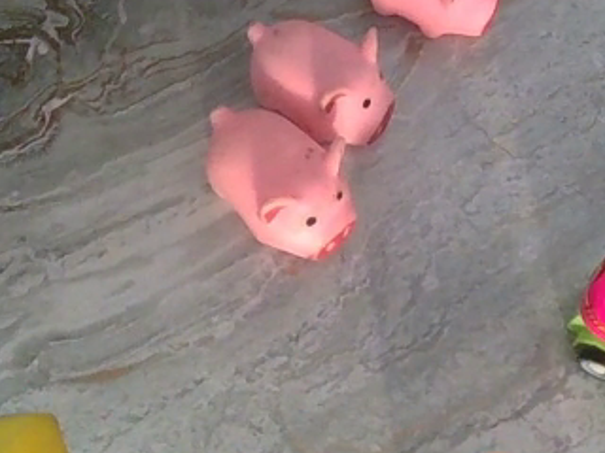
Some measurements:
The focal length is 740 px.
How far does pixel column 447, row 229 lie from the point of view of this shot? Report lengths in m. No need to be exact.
0.23
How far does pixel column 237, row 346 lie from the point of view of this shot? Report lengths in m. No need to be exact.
0.21
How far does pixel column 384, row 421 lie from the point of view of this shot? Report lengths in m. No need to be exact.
0.20
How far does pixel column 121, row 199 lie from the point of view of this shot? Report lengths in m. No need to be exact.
0.22
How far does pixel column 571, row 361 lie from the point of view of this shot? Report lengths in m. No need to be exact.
0.21
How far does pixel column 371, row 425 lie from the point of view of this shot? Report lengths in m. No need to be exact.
0.20
